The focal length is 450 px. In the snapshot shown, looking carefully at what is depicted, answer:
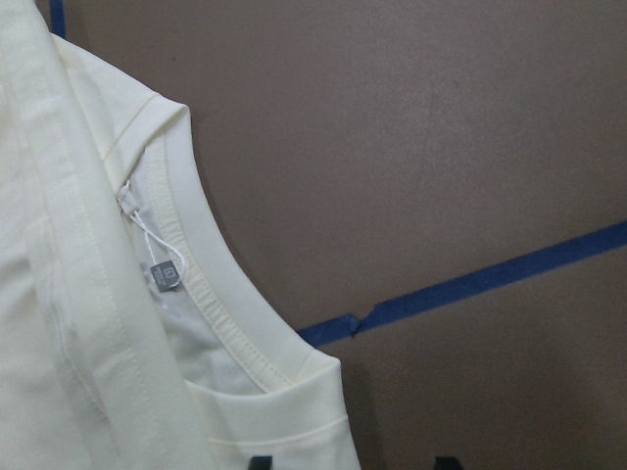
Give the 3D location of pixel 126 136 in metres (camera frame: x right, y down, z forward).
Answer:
(-0.109, -0.057, 0.264)

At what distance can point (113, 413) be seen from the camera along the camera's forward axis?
0.682 feet

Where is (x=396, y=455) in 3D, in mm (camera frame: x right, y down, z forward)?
(33, 91, 185)

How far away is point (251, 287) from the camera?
0.710 feet

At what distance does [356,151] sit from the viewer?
0.233 metres

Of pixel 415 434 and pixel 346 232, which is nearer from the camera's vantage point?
pixel 415 434

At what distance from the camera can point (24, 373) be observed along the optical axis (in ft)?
0.743

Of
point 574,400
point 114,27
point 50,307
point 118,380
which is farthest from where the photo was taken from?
point 114,27

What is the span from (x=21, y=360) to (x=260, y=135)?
0.555ft

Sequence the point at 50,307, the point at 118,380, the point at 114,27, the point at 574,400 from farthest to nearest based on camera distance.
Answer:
1. the point at 114,27
2. the point at 50,307
3. the point at 118,380
4. the point at 574,400

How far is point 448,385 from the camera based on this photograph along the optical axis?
0.190m

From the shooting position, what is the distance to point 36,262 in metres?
0.244

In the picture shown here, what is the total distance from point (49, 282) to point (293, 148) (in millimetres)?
147

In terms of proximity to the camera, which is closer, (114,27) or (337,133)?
(337,133)

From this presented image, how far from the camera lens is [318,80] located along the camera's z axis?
250mm

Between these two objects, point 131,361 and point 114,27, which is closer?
point 131,361

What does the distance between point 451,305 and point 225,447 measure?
0.378ft

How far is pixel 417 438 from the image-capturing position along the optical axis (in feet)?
0.607

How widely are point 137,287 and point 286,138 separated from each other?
0.356 ft

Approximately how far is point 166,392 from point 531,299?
0.547 feet

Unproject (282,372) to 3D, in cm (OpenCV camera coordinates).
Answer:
(-1.4, 6.0, 19.5)

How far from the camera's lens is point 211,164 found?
9.74 inches

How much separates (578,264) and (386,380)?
0.097 metres
